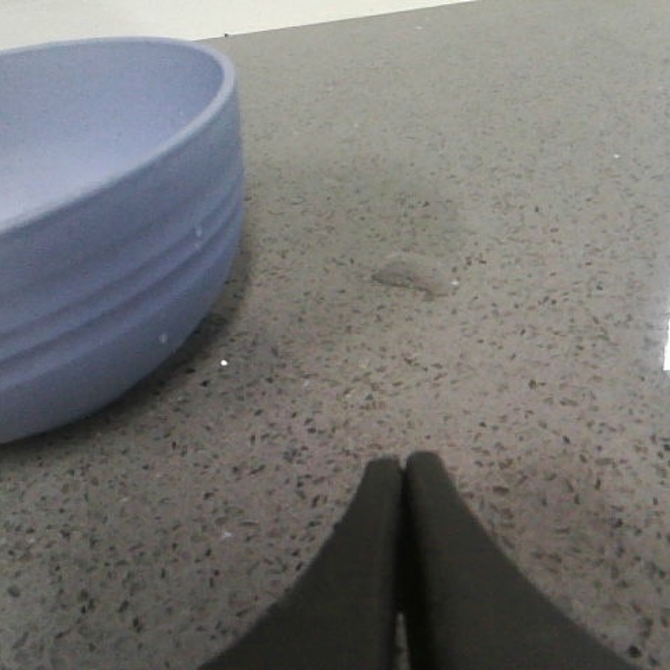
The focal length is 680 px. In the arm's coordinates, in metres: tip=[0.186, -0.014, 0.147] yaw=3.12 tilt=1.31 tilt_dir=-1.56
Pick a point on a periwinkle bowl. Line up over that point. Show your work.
Periwinkle bowl: pixel (67, 208)
Where the gripper would land: (436, 606)
Offset right in the picture ≈ -0.061 m
Offset up in the picture ≈ 0.048 m
Picture right, in the arm's axes = (cos(yaw), sin(yaw)) = (cos(3.12), sin(3.12)) = (-1.000, 0.022)
Picture up, in the arm's axes = (-sin(yaw), cos(yaw)) = (-0.022, -1.000)
Move = offset right * picture right + offset up * picture up = -0.061 * (-1.000, 0.022) + 0.048 * (-0.022, -1.000) = (0.060, -0.049) m
New position = tip + move = (0.186, -0.014) + (0.060, -0.049) = (0.246, -0.063) m
Length of the move = sqrt(0.060^2 + (-0.049)^2) = 0.077 m
Lined up already (within 0.02 m)? 0.077 >= 0.02, so no
